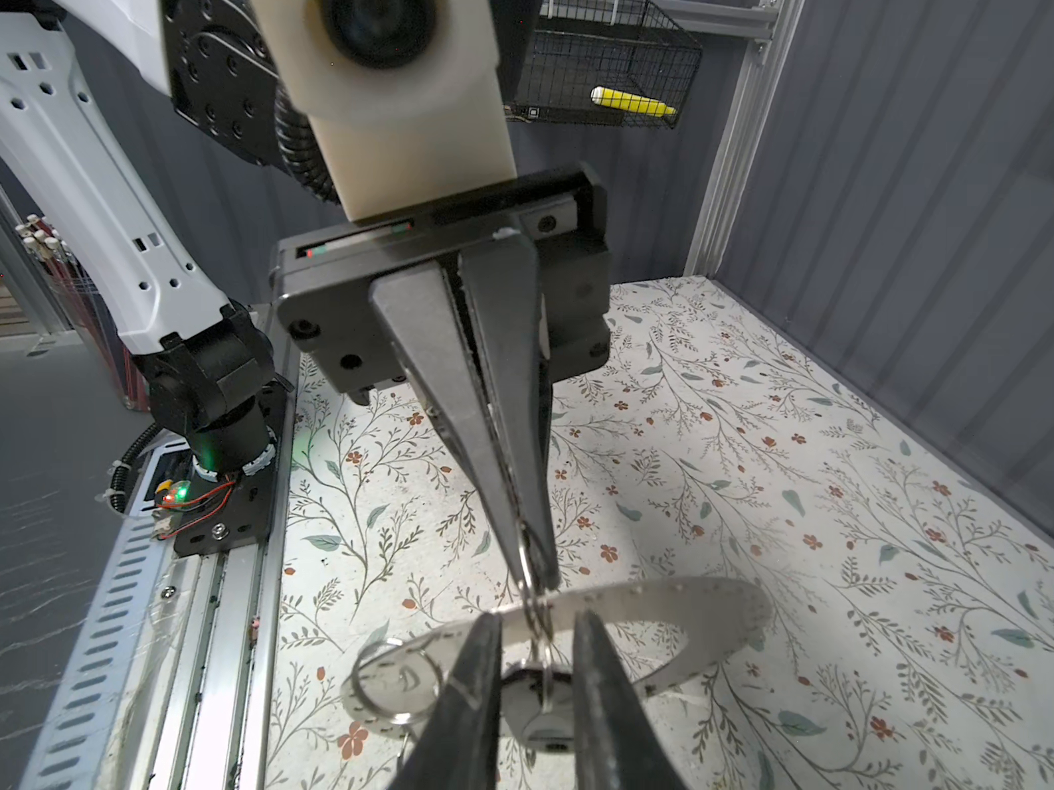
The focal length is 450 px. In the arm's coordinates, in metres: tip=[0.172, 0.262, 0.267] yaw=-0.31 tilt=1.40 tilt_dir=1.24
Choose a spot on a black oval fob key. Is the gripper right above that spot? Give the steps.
Black oval fob key: at (537, 711)
Where the gripper would land: below the image
Error right in the image ~ -0.001 m
Error up in the image ~ -0.019 m (measured parallel to the ground, though from here the point appears above the landing spot)
Image right, in the arm's axes = (cos(yaw), sin(yaw)) = (cos(-0.31), sin(-0.31)) = (0.952, -0.305)
Image up, in the arm's axes = (-sin(yaw), cos(yaw)) = (0.305, 0.952)
Move = error right * image right + error up * image up = -0.001 * (0.952, -0.305) + (-0.019) * (0.305, 0.952) = (-0.007, -0.018) m
New position = tip + move = (0.172, 0.262) + (-0.007, -0.018) = (0.165, 0.244) m
Length of the move = sqrt((-0.007)**2 + (-0.018)**2) = 0.019 m
Lined up (within 0.02 m)? 0.019 < 0.02, so yes
